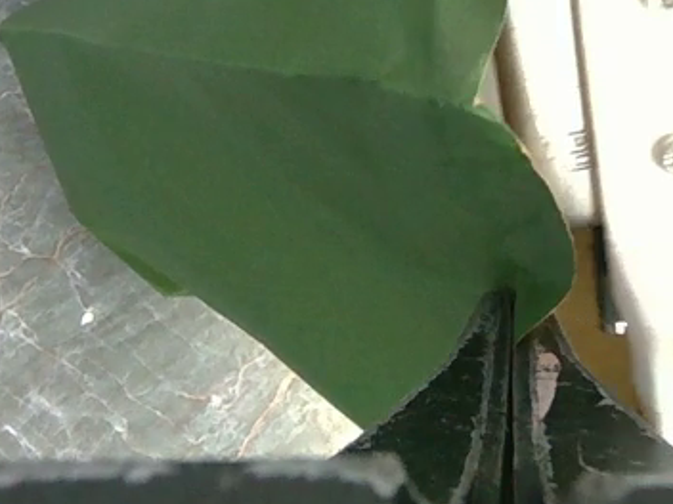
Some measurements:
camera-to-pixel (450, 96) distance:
0.112 m
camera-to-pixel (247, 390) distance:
0.360 m
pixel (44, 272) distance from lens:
0.332 m
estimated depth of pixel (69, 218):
0.334 m
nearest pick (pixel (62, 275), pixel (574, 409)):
Pixel (574, 409)
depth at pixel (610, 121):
0.101 m
